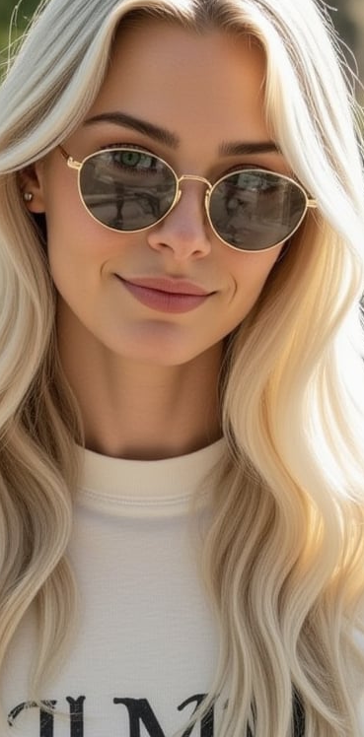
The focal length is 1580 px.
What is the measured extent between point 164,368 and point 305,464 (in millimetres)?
252

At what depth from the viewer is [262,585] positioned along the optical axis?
226 centimetres

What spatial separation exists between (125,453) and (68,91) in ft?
1.82

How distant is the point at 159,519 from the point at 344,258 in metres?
0.47

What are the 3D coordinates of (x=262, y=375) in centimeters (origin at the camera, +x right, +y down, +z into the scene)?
(12, 1, 235)

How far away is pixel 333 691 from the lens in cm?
218

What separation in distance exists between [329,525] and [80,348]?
46 cm

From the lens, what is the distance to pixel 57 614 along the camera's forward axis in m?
2.19

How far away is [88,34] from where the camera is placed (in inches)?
85.2

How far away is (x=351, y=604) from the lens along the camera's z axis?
7.38 feet

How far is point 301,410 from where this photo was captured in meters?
2.33

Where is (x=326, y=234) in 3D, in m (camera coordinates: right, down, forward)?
(0.21, -0.19, 2.31)

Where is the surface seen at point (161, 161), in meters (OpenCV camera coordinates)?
(-0.03, -0.28, 2.15)

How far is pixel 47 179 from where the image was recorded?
2.29 meters

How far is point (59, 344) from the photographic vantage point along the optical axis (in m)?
2.42

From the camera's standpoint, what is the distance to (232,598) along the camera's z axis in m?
2.23

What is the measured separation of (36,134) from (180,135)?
0.67 ft

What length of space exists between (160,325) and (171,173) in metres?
0.21
